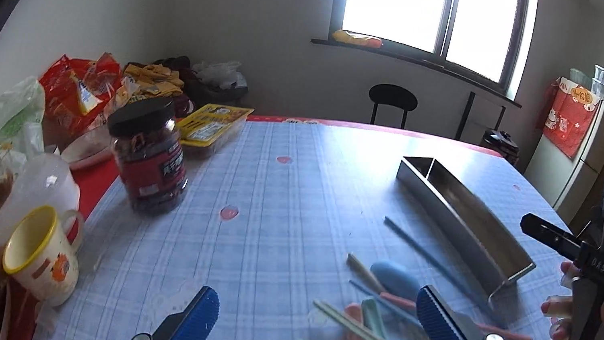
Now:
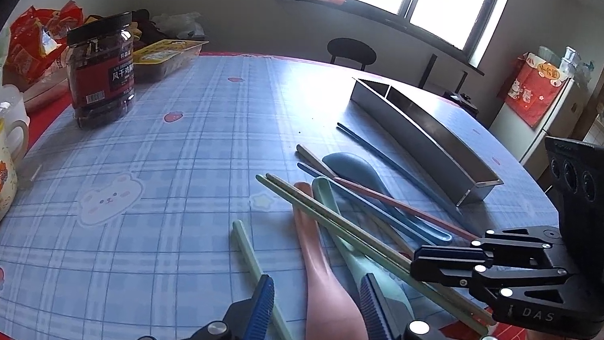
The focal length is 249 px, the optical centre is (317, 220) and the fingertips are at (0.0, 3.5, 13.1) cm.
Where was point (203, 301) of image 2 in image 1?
out of view
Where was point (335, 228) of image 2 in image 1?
out of view
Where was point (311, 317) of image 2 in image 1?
out of view
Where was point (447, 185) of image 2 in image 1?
[482, 277]
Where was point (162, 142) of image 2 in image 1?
[223, 247]
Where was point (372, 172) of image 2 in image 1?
[414, 282]
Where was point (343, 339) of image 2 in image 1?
out of view
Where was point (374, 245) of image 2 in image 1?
out of view
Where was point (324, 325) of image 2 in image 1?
out of view
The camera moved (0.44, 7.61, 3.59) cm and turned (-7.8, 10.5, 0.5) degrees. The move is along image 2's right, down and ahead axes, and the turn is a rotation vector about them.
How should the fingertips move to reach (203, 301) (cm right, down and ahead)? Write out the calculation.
In image 1: out of view, so can't triangulate
Depth by eye ≈ 13.0 cm
Right of the camera ≈ -6.7 cm
Down from the camera ≈ 4.7 cm
From the fingertips = (right, down, depth) − fingertips = (-6.7, 4.7, 13.0) − (0.0, 3.5, 13.1) = (-6.7, 1.2, -0.1) cm
Between the fingers? no
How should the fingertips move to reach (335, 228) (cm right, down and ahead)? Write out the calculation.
In image 1: out of view, so can't triangulate
Depth by eye ≈ 17.4 cm
Right of the camera = (x − centre x) × depth / focal length = (335 − 317) × 17.4 / 249 = 1.3 cm
Down from the camera = (y − centre y) × depth / focal length = (228 − 220) × 17.4 / 249 = 0.6 cm
From the fingertips = (right, down, depth) − fingertips = (1.3, 0.6, 17.4) − (0.0, 3.5, 13.1) = (1.3, -2.9, 4.3) cm
Between the fingers? no
